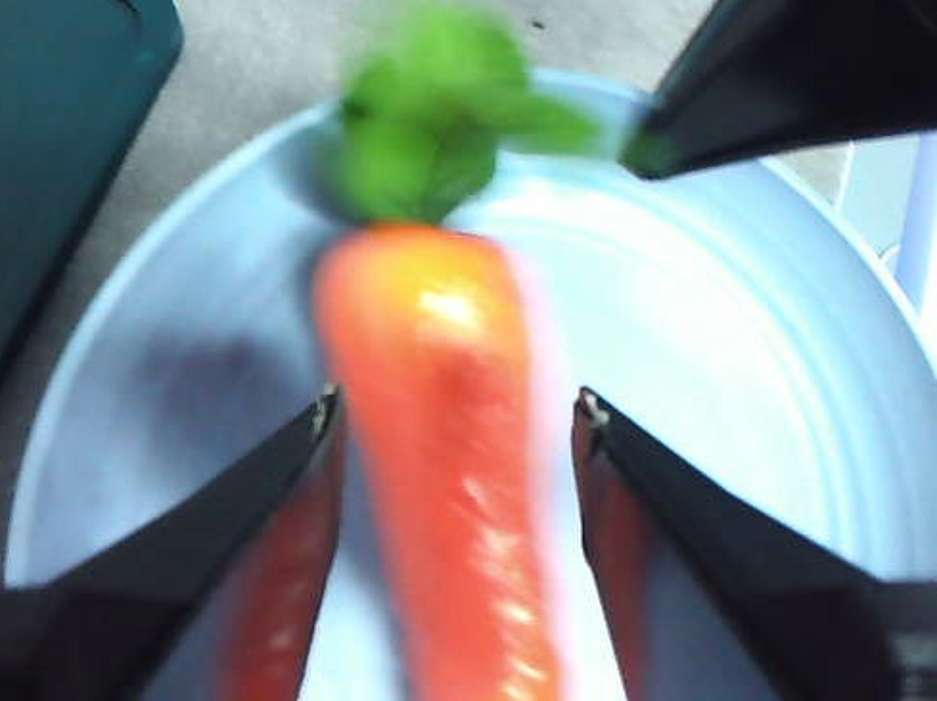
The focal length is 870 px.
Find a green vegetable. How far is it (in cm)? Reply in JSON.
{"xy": [439, 92], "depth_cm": 21.0}
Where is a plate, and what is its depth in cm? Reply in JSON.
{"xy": [711, 299], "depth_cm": 27.4}
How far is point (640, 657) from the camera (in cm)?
10.1
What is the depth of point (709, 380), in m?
0.266
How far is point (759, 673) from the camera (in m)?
0.071
